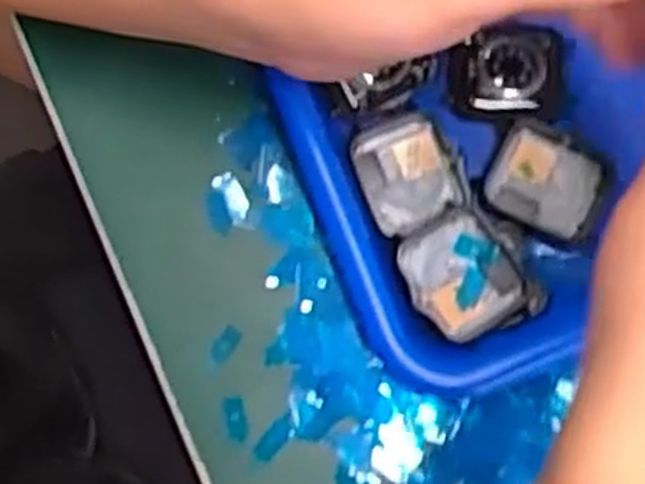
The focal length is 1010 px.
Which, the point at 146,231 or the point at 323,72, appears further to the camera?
the point at 146,231

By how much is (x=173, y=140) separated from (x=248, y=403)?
0.104 m

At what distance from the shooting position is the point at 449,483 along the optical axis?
0.368 meters

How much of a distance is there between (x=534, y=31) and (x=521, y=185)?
0.059 metres

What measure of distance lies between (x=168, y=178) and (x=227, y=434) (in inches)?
3.91

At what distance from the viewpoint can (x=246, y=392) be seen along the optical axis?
1.227 ft

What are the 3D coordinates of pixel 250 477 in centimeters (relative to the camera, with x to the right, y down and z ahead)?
(-2.6, 8.6, 37.0)

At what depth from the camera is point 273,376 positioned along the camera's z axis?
14.74 inches

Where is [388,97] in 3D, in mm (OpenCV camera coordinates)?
(25, -54, 377)

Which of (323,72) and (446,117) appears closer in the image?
(323,72)

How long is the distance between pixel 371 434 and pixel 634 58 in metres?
0.160

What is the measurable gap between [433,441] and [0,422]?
202mm

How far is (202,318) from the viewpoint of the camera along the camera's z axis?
14.91 inches

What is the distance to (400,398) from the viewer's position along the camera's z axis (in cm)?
37.1

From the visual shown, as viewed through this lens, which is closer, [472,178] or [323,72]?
[323,72]

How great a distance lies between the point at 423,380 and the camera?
350mm

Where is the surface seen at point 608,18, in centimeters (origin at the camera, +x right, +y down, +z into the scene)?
(8.9, -6.9, 31.4)

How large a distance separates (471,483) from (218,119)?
16.5 cm

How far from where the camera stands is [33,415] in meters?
0.463

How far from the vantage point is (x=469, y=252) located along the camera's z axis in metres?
0.366

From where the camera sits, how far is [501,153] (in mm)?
377
